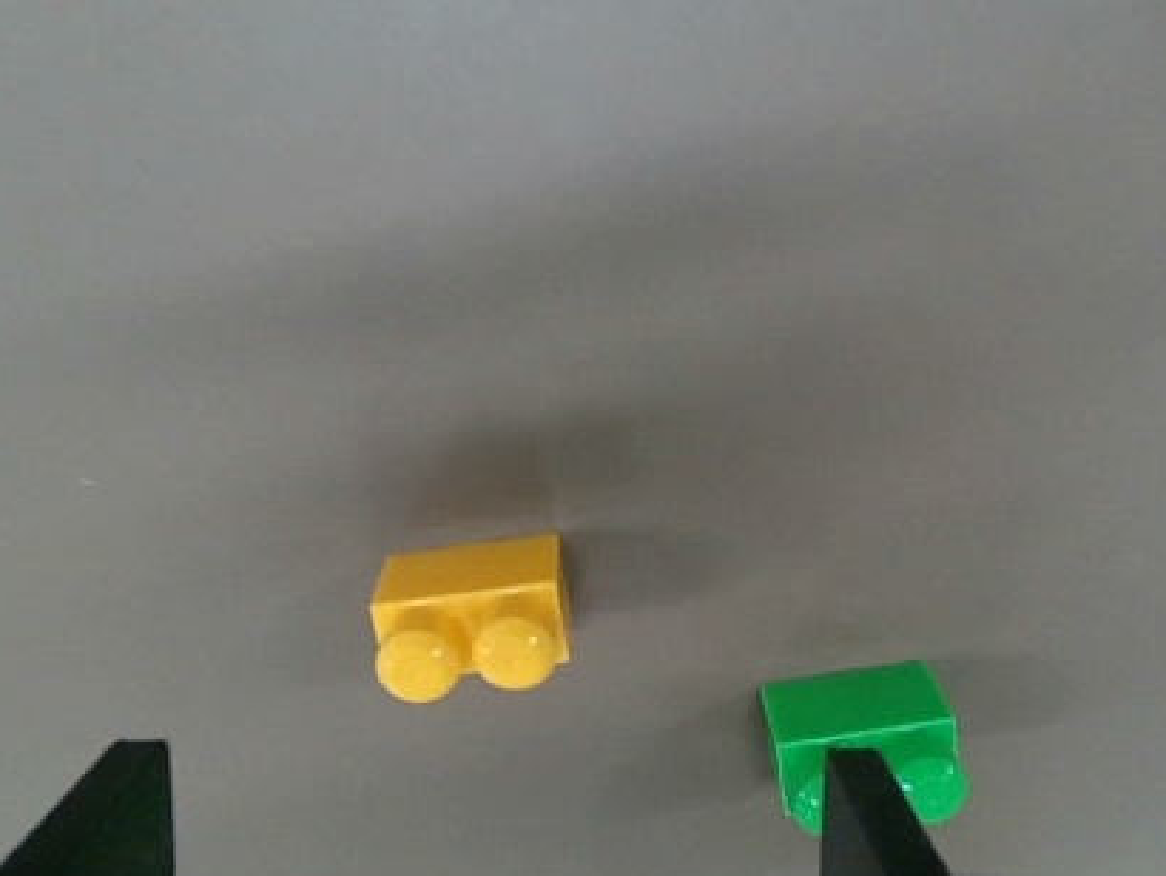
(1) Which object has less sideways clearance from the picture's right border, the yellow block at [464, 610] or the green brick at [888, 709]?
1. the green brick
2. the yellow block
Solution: 1
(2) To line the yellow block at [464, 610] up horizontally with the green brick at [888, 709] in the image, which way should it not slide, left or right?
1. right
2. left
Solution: 2
